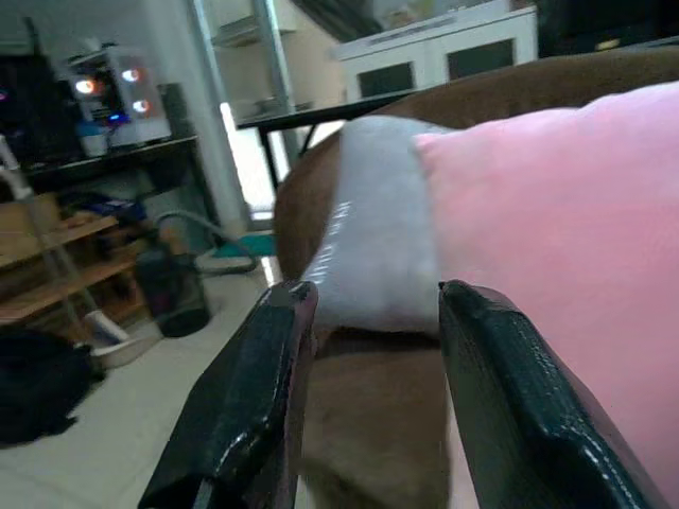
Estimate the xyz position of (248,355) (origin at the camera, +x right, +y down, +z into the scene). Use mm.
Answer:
(-15, 16, 68)

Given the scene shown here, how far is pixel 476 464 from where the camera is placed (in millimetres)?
79

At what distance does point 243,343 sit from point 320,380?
52.4 cm

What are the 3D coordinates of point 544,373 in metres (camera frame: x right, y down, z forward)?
(0.029, 0.017, 0.063)

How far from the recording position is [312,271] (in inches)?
23.06

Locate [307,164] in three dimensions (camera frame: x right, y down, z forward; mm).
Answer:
(-70, -168, 801)

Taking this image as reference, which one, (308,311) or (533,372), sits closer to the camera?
(533,372)

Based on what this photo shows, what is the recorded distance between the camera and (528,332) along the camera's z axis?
0.072m

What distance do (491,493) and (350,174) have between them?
632 mm

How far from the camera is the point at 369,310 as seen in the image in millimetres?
536

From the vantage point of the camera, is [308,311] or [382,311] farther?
[382,311]

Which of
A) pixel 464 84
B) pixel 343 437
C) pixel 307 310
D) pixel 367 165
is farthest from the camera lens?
pixel 464 84

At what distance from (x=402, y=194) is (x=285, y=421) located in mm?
562

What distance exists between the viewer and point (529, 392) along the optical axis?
6.0 centimetres

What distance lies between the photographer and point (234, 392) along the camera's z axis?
61mm

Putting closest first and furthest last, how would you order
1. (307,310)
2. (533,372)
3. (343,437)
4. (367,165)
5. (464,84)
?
1. (533,372)
2. (307,310)
3. (343,437)
4. (367,165)
5. (464,84)

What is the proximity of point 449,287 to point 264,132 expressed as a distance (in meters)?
1.221

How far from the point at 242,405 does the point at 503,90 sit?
2.899 feet

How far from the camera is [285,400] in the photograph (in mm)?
62

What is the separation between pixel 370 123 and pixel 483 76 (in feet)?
0.933

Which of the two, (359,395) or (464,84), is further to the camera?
(464,84)

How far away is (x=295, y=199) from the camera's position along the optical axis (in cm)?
76.1

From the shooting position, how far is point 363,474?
0.456 m
